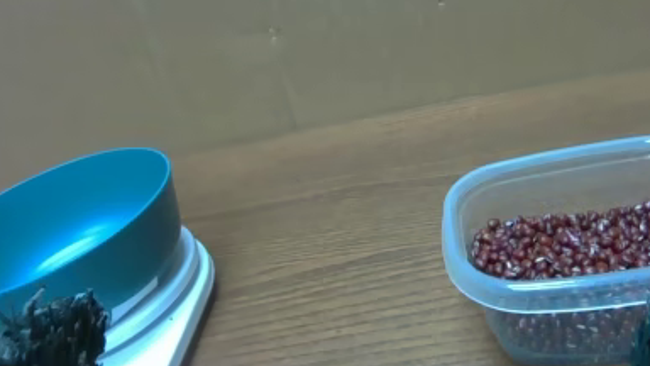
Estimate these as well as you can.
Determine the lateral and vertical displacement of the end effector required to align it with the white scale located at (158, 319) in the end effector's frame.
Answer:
14.2cm to the left and 19.3cm down
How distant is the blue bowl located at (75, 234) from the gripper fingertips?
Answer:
41.7cm
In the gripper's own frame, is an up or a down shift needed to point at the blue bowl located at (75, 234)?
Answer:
down
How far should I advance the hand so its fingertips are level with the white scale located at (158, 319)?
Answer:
20.0cm
